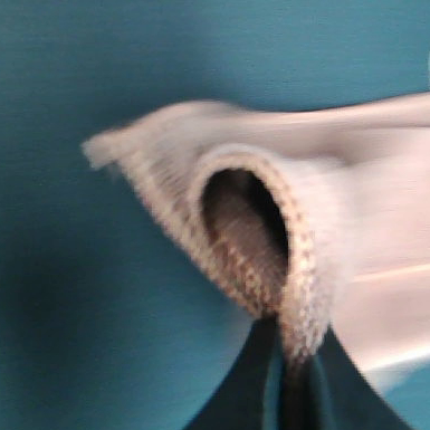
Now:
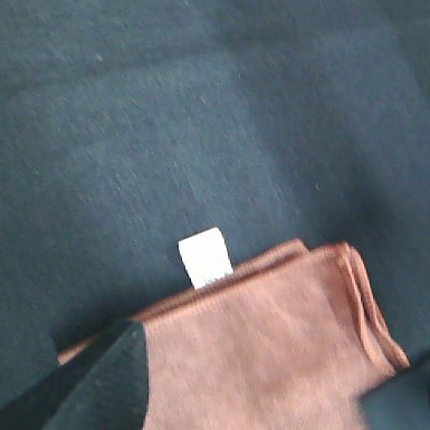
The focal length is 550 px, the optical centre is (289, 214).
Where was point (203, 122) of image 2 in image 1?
out of view
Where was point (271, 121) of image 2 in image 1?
out of view
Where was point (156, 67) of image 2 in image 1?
out of view
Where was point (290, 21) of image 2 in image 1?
out of view
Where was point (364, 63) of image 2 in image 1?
out of view
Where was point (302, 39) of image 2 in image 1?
out of view
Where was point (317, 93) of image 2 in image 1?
out of view
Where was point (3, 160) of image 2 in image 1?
out of view
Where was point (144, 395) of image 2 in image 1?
on the gripper
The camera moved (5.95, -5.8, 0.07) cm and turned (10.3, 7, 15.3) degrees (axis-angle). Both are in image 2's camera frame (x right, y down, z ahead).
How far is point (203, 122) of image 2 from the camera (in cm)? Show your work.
In image 1: out of view, so can't triangulate
Depth by eye ≈ 33.9 cm
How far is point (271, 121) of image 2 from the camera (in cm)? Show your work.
In image 1: out of view, so can't triangulate
Depth by eye ≈ 36.3 cm
